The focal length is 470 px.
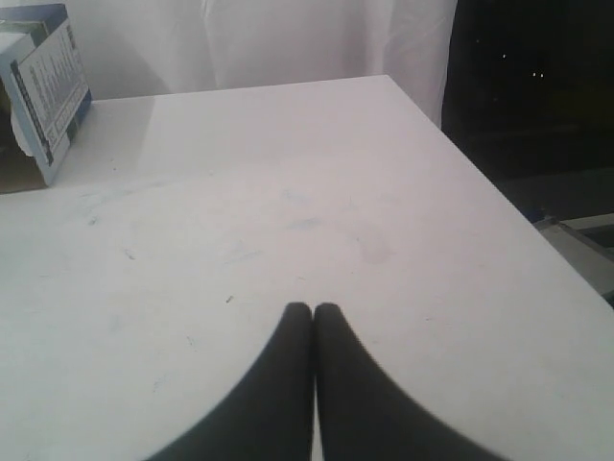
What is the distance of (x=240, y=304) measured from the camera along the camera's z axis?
0.332 m

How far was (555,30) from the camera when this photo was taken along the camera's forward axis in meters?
0.924

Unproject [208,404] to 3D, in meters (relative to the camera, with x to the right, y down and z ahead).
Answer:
(-0.055, 0.111, 0.271)

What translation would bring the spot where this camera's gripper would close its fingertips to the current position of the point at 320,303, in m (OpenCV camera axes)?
(0.011, 0.034, 0.214)

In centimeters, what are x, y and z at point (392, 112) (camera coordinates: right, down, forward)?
(11.3, -12.6, 61.3)

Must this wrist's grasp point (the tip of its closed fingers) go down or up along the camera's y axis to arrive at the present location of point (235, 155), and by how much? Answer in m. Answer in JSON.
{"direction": "up", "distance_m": 0.092}

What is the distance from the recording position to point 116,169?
49.0 centimetres

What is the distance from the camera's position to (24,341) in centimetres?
30.6

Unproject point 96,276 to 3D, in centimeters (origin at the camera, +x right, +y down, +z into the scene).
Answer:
(-15.7, 4.9, 35.7)

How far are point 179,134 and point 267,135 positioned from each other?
4.02 inches

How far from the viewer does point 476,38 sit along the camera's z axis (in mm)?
879

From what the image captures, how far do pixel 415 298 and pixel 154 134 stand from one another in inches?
14.43

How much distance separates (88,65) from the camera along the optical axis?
67.7 centimetres

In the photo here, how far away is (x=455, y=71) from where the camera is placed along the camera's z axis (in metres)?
0.899

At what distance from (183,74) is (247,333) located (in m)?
0.503

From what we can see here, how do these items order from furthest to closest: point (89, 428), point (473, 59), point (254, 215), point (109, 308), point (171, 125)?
point (473, 59) → point (171, 125) → point (254, 215) → point (109, 308) → point (89, 428)

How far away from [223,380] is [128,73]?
547mm

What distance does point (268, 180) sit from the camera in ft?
1.553

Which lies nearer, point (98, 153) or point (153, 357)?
point (153, 357)

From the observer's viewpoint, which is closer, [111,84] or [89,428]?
[89,428]

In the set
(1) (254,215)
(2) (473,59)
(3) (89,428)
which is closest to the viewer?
(3) (89,428)

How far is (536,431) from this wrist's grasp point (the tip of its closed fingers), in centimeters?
20.5

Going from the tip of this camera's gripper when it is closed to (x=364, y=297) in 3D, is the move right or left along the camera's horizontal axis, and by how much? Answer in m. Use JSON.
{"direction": "right", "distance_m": 0.042}

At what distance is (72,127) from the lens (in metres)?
0.548

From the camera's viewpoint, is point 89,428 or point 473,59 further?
point 473,59

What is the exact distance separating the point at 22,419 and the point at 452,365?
248 mm

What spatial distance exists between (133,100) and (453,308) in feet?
1.661
